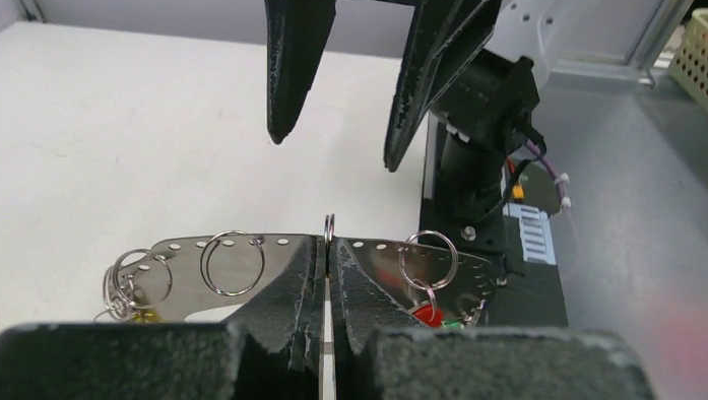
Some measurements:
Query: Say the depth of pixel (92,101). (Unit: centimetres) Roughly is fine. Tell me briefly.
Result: From where the picture was taken, pixel (92,101) is about 56 centimetres away.
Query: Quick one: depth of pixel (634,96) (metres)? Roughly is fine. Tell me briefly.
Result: Relative to the camera, pixel (634,96) sits at a depth of 0.61 metres.
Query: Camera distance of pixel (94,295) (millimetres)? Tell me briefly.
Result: In this image, the depth of pixel (94,295) is roughly 369 millimetres.
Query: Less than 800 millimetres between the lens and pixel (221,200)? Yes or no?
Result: yes
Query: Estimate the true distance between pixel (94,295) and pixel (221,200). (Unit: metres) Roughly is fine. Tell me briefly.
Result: From pixel (94,295) to pixel (221,200) it is 0.15 metres.
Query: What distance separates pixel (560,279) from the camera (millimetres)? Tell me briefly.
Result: The estimated depth of pixel (560,279) from the camera is 407 millimetres.
